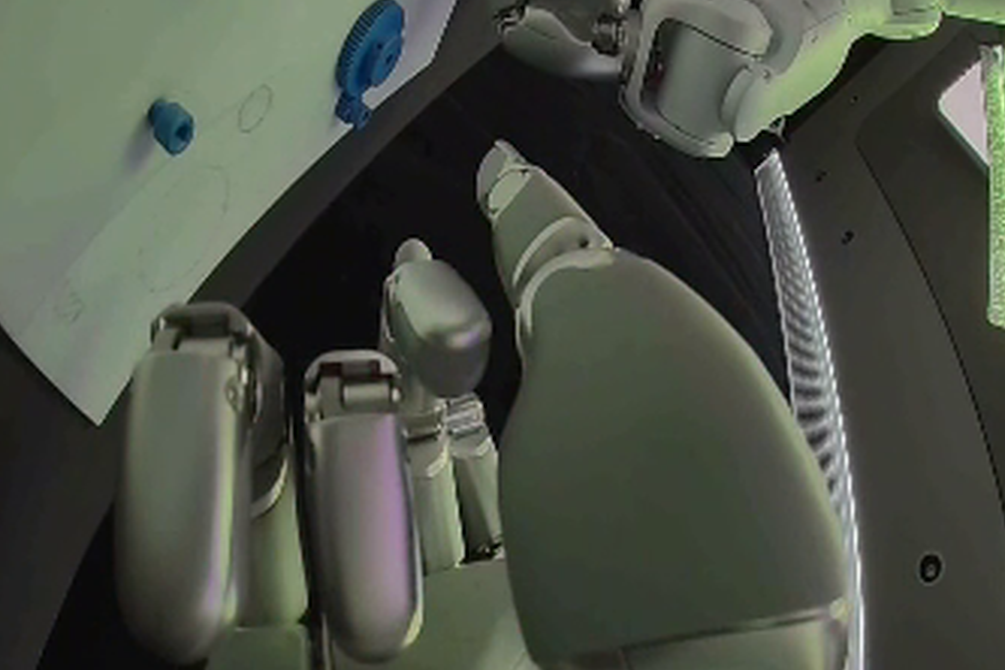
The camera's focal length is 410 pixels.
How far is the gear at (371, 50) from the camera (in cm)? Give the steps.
Actual size: about 5.4 cm
Edge pixels: (351, 91), (394, 5)
Size in pixels = sqrt((394 - 351)^2 + (91 - 5)^2) = 96 px
Distance = focal length * actual size / size in pixels = 410 * 5.4 / 96 = 23.1 cm
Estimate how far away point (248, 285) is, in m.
0.292
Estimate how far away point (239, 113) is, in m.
0.163
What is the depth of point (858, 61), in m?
2.170
